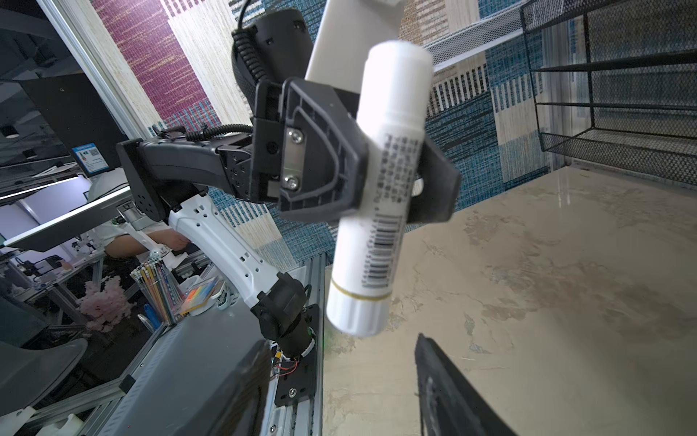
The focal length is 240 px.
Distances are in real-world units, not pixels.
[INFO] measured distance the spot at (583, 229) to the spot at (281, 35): 0.586 m.
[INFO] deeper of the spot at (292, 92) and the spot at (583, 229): The spot at (583, 229).
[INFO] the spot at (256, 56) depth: 0.184 m.
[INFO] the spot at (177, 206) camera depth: 0.389 m.
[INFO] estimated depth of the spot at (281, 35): 0.182 m.
